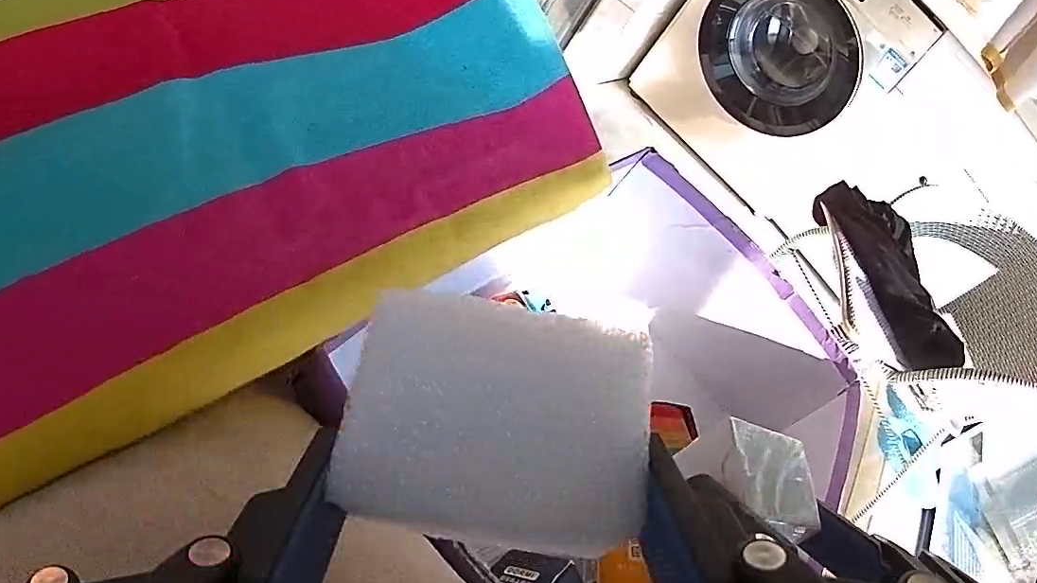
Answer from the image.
- is a 4 inches opening between the fingers too small for the white foam block near (497, 424)?
A) Yes
B) No
- B)
- Is the white foam block near (497, 424) positioned on the right or on the left of the striped cloth near (132, 97), as seen in the image?
A) right
B) left
- A)
- If someone slid the striped cloth near (132, 97) over to the white foam block near (497, 424), would it travel up or down in the frame?
A) up
B) down
- B)
- which direction in depth does the striped cloth near (132, 97) travel to get to the white foam block near (497, 424): farther from the camera or closer to it?
A) closer
B) farther
- A)
